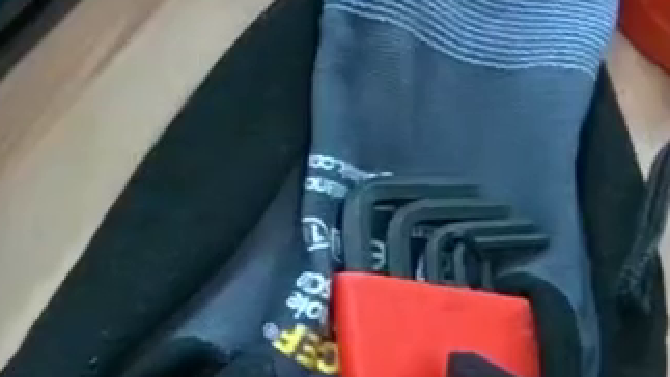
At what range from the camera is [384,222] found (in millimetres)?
117

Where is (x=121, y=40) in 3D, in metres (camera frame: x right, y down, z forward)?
(-0.039, -0.027, 0.124)

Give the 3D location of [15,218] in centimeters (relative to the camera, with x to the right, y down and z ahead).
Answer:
(-5.3, 0.5, 10.9)

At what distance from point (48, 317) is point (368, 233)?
0.173 ft

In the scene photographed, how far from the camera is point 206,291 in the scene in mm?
106

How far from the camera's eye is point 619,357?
12.7cm

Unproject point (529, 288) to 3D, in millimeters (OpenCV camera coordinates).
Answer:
(35, 18, 121)

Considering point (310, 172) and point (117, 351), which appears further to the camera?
point (310, 172)

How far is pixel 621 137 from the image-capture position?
143 mm

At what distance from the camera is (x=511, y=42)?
13.3 cm

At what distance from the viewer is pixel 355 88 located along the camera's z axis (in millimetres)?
123

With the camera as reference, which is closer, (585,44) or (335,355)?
(335,355)

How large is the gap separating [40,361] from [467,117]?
0.278 feet

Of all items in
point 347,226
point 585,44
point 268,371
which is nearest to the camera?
point 268,371

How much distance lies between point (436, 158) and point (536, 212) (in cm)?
2.1

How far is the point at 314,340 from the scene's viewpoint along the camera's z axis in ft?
0.351

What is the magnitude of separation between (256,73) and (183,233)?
34 mm

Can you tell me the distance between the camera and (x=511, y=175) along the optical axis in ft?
0.418

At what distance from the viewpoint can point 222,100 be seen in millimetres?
120

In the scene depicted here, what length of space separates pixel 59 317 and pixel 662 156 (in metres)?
0.127

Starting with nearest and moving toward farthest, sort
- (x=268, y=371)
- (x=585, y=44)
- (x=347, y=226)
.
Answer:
(x=268, y=371) → (x=347, y=226) → (x=585, y=44)

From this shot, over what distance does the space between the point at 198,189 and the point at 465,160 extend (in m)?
0.049

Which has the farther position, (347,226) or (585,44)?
(585,44)
